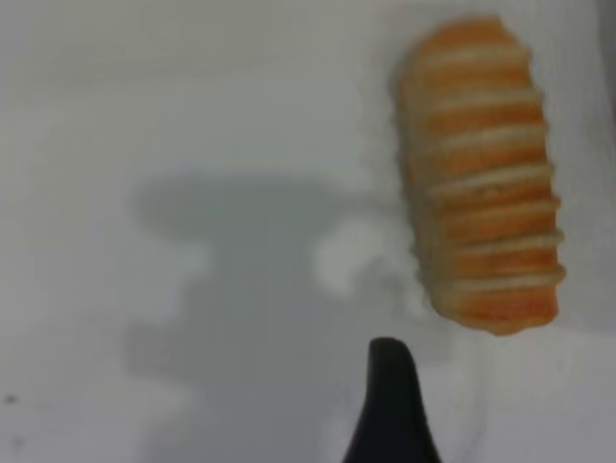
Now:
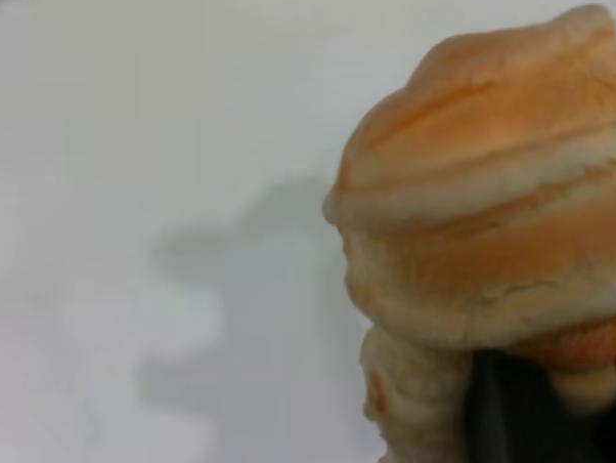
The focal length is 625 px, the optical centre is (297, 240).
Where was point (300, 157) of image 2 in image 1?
out of view
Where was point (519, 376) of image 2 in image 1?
on the gripper
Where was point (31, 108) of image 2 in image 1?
out of view
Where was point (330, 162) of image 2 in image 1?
out of view
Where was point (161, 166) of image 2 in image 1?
out of view
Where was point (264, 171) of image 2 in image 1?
out of view
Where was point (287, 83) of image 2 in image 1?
out of view
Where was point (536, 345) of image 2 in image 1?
on the gripper
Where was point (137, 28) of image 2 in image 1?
out of view
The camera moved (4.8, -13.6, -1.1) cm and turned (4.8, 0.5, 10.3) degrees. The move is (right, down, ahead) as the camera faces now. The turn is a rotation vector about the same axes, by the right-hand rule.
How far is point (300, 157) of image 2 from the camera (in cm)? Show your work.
In image 1: out of view, so can't triangulate
Depth ~ 35.2 cm
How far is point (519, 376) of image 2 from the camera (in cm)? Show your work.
In image 1: it moves with the camera, so can't triangulate
Depth ~ 10.8 cm
